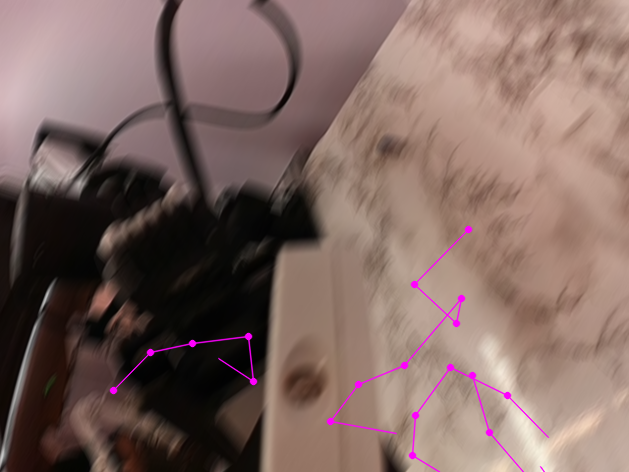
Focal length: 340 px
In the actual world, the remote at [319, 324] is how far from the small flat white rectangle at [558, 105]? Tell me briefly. Somewhere around 11.4 in.
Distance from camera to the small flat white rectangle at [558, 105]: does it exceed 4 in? yes
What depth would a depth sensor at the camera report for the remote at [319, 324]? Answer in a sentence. The remote at [319, 324] sits about 1.9 in away.
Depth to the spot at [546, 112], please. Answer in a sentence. The spot at [546, 112] sits about 8.8 in away.
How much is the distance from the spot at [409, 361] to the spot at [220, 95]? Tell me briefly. roughly 21.2 in
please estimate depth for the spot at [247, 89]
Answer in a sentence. The depth is 23.0 in.
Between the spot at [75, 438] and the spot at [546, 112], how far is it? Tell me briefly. Around 141.6 in, point to point.
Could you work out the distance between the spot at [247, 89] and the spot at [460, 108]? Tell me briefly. Roughly 15.8 in in a straight line.
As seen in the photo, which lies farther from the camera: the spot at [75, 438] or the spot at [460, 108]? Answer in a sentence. The spot at [75, 438] is further.
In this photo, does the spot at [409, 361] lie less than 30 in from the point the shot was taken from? yes
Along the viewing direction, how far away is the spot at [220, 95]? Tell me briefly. 22.9 in, roughly.
